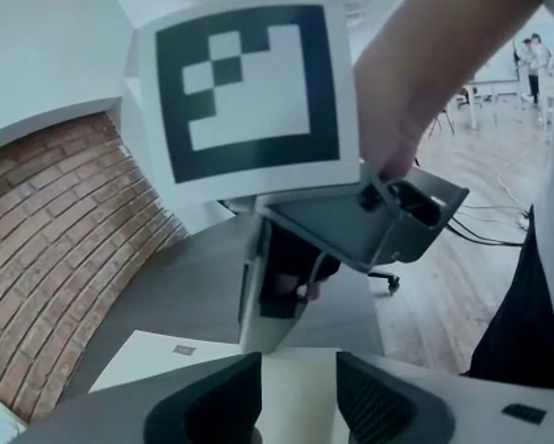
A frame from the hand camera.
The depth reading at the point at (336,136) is 67 mm.
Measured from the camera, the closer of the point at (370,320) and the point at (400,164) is the point at (400,164).
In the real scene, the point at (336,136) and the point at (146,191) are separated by 1040 mm, point to point.
